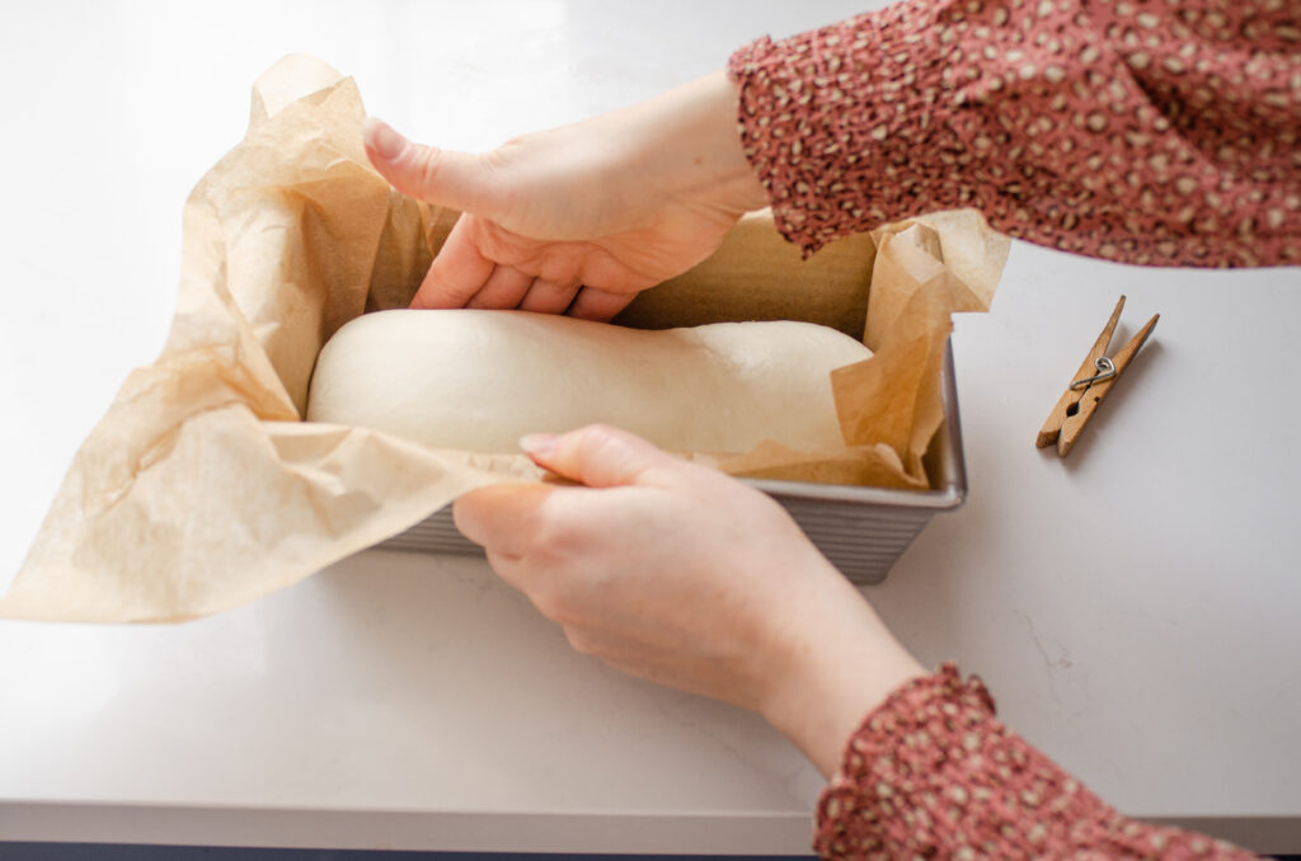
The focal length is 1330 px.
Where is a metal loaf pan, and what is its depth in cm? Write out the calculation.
Position in the image: (813, 506)
Endpoints: (381, 547), (964, 490)
Span in pixels = √((964 - 381)² + (547 - 490)²) = 586 px
Physical span ≈ 20.3 cm
Depth = focal length · physical span / span in pixels = 1330 · 20.3 / 586 = 46.1 cm
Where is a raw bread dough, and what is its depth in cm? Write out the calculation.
Position in the image: (581, 380)
Endpoints: (315, 376), (865, 357)
Span in pixels = √((865 - 315)² + (376 - 357)²) = 550 px
Physical span ≈ 21.6 cm
Depth = focal length · physical span / span in pixels = 1330 · 21.6 / 550 = 52.2 cm
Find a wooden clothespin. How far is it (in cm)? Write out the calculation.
Position in the image: (1090, 385)
Endpoints: (1042, 447), (1154, 314)
Span in pixels = √((1154 - 1042)² + (447 - 314)²) = 174 px
Physical span ≈ 7.3 cm
Depth = focal length · physical span / span in pixels = 1330 · 7.3 / 174 = 55.8 cm
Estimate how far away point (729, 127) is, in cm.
48.5
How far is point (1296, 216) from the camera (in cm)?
40.3
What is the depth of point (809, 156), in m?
0.47
